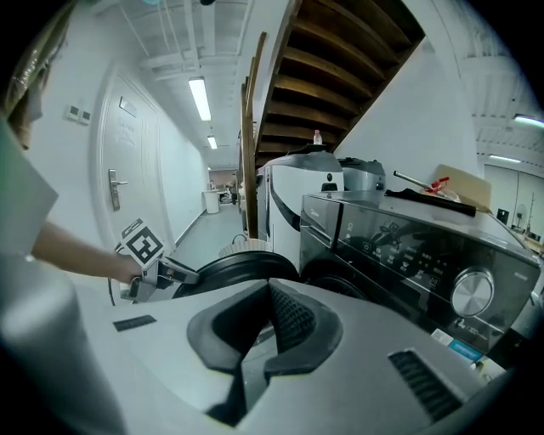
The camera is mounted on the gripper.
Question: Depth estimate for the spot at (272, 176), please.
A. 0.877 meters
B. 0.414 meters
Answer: A

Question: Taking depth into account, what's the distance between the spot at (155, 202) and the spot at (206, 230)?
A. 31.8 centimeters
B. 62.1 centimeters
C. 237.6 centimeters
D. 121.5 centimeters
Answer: D

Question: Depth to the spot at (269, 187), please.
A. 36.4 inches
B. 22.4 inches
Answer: A

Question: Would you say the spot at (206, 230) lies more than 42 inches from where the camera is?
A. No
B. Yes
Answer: B

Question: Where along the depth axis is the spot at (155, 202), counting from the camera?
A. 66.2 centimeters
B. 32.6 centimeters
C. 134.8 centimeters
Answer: C

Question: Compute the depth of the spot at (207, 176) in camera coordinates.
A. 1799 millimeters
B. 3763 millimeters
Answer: B

